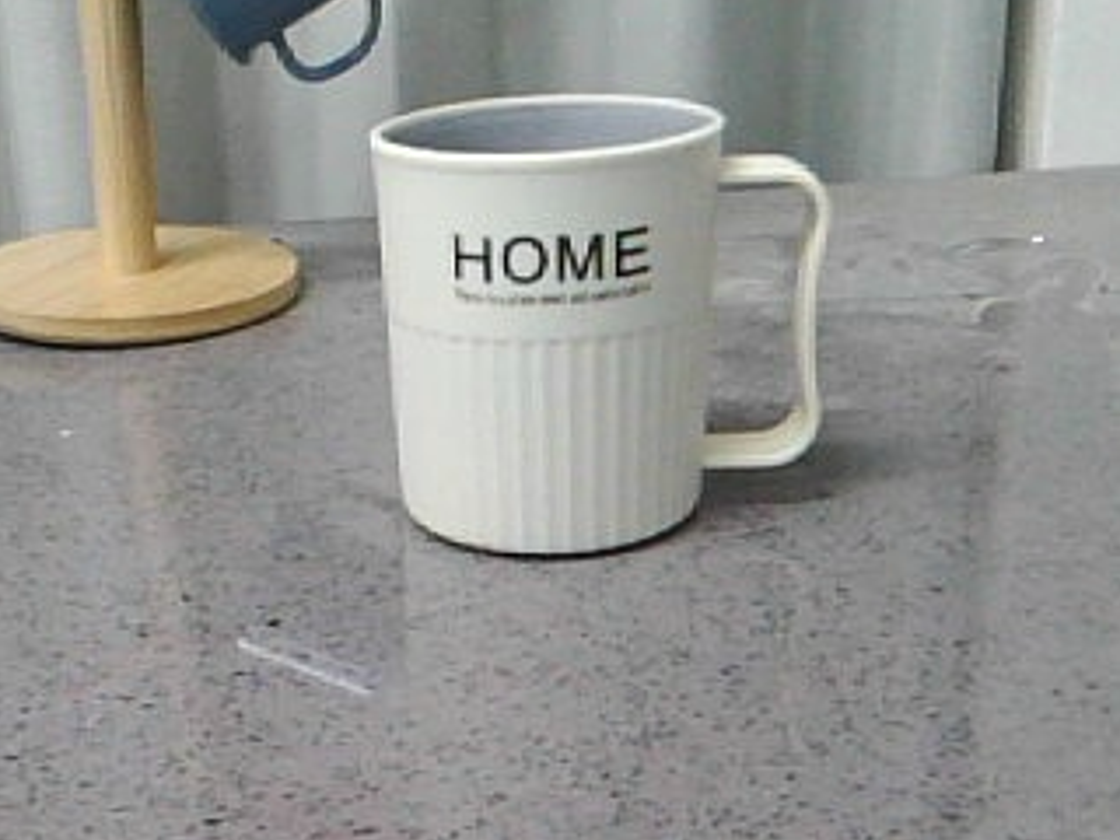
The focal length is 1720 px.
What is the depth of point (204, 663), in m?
0.372
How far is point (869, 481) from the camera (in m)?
0.448
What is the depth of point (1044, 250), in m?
0.654
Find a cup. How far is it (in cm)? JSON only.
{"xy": [547, 330], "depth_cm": 38.7}
